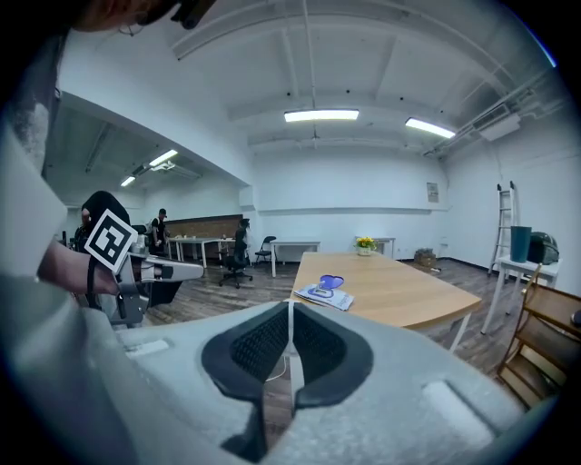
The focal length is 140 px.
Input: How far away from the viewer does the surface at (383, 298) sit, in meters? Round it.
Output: roughly 0.46 m
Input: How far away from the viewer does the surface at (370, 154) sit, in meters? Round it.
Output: roughly 2.98 m
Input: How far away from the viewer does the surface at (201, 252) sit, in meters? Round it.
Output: roughly 3.98 m
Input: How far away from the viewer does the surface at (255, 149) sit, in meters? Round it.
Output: roughly 3.19 m
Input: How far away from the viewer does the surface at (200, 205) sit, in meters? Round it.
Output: roughly 3.74 m
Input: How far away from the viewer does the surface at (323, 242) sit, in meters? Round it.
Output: roughly 3.42 m
